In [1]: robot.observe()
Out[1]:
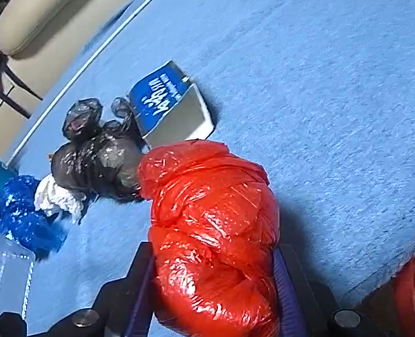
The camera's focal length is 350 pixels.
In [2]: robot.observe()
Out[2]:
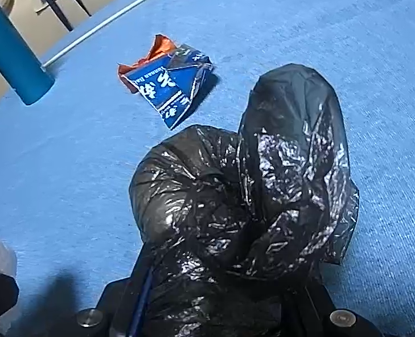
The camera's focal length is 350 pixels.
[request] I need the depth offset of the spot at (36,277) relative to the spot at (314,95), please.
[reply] Approximately 12.9cm.
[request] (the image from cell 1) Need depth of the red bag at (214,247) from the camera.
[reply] I'd estimate 10.5cm.
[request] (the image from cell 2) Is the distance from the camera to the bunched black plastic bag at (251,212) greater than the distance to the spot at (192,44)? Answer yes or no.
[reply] no
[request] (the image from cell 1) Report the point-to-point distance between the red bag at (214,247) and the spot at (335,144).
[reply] About 12.1cm, straight-line.
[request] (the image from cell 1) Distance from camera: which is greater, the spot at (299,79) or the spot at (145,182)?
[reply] My answer is the spot at (299,79).
